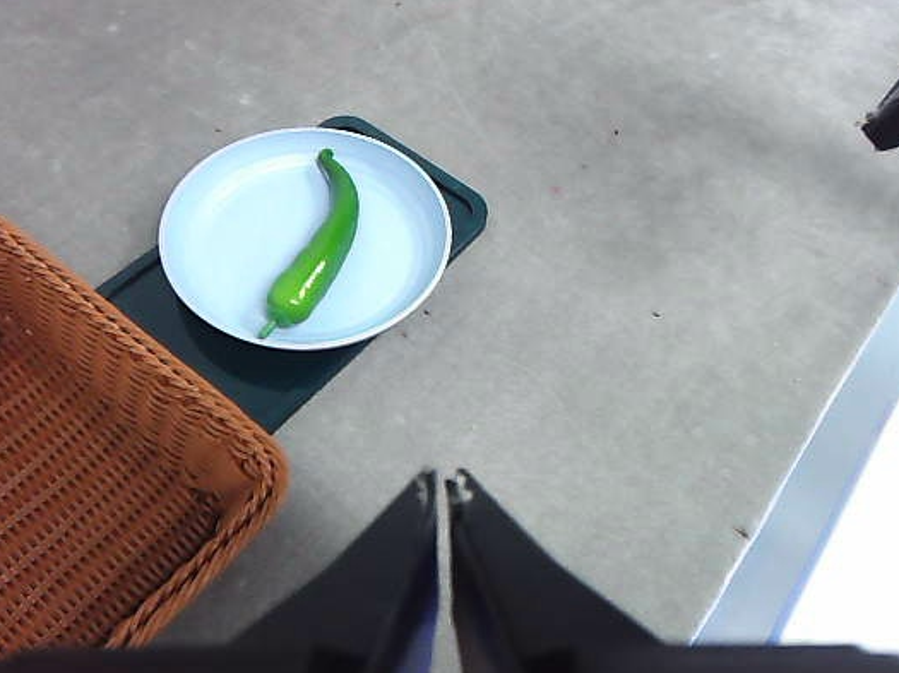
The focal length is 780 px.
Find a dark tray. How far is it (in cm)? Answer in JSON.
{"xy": [269, 381], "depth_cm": 50.4}
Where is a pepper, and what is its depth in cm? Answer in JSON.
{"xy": [297, 293], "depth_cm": 51.2}
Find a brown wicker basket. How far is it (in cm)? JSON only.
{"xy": [95, 482], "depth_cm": 45.0}
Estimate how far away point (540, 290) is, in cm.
56.4
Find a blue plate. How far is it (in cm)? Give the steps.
Location: (244, 213)
Edge pixels: (160, 239), (449, 239)
Size in pixels = 449 − 160 = 289 px
Actual size ≈ 20.1 cm
Distance = focal length × actual size ÷ size in pixels = 780 × 20.1 ÷ 289 = 54.2 cm
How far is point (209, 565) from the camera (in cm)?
38.0
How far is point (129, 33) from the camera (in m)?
0.683
